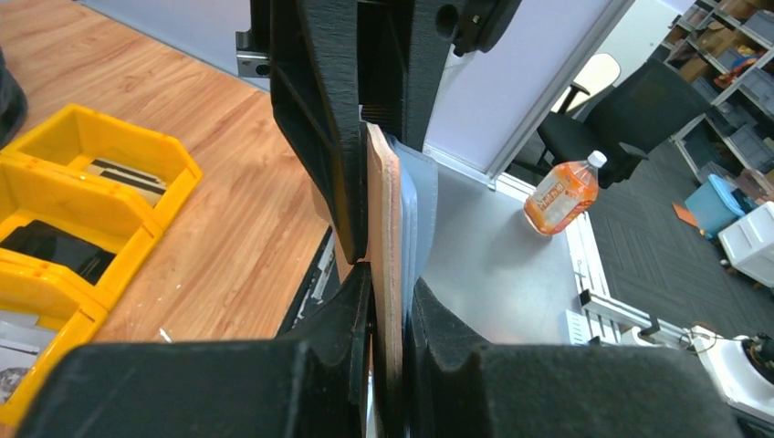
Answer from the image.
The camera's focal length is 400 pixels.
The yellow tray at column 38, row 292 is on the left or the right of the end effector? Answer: left
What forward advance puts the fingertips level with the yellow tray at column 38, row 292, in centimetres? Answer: 10.6
